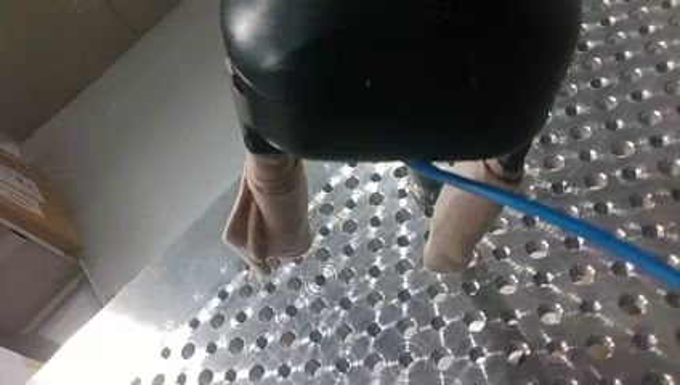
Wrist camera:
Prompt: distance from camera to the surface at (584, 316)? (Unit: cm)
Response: 18.0 cm from the camera.

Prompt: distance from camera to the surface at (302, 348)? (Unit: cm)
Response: 22.0 cm from the camera.

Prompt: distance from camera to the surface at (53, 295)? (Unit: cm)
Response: 138.1 cm from the camera.

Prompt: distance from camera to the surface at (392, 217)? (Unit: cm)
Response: 24.1 cm from the camera.

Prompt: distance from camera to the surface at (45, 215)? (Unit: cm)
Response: 137.2 cm from the camera.

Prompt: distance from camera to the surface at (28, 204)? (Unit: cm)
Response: 133.0 cm from the camera.

